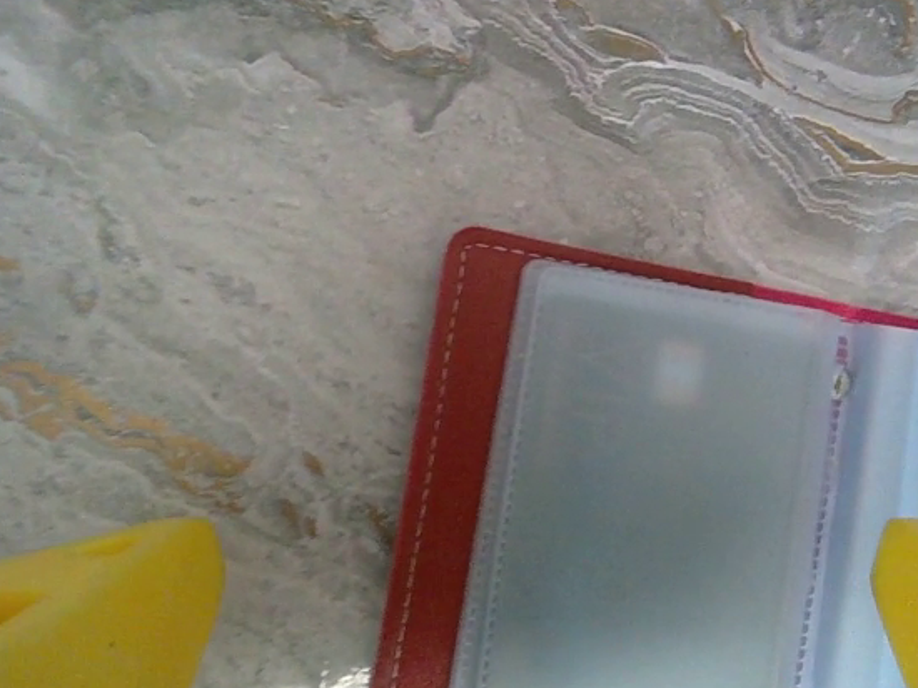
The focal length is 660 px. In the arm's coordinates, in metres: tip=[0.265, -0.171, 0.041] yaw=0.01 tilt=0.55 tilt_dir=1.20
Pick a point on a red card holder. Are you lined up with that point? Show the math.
Red card holder: at (486, 259)
Spot straight below the gripper: (514, 512)
Offset right in the image: about -0.006 m
Offset up in the image: about 0.046 m
Image right, in the arm's axes = (cos(yaw), sin(yaw)) = (cos(0.01), sin(0.01)) = (1.000, 0.010)
Image up, in the arm's axes = (-sin(yaw), cos(yaw)) = (-0.010, 1.000)
Move = offset right * image right + offset up * image up = -0.006 * (1.000, 0.010) + 0.046 * (-0.010, 1.000) = (-0.006, 0.046) m
Target = tip + move = (0.265, -0.171) + (-0.006, 0.046) = (0.259, -0.125) m
Length of the move = sqrt((-0.006)^2 + 0.046^2) = 0.046 m
Lined up (within 0.02 m)? 0.046 >= 0.02, so no
